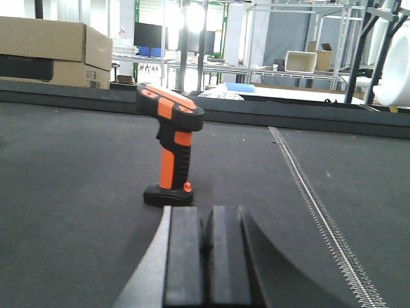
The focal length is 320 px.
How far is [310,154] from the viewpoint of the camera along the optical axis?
0.823 m

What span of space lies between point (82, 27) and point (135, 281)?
110.5cm

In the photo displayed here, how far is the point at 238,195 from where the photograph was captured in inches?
22.14

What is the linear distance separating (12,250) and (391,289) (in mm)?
435

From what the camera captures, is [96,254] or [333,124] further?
[333,124]

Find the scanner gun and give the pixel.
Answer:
[172, 154]

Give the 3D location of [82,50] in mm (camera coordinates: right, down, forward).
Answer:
(-402, -311, 1061)

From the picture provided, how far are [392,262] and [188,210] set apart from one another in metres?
0.404

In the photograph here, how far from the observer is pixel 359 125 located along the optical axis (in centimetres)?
103.8

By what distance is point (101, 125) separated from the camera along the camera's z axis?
952 mm

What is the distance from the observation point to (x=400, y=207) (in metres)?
0.560

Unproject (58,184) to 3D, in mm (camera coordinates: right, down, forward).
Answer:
(-249, 69, 550)

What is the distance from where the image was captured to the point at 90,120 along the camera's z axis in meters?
1.009

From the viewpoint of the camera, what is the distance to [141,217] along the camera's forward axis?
46.5 cm

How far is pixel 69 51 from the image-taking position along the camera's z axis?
105.2 centimetres

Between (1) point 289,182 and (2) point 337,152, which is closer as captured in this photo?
(1) point 289,182

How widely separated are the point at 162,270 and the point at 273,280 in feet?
0.096

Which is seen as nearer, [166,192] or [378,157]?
[166,192]
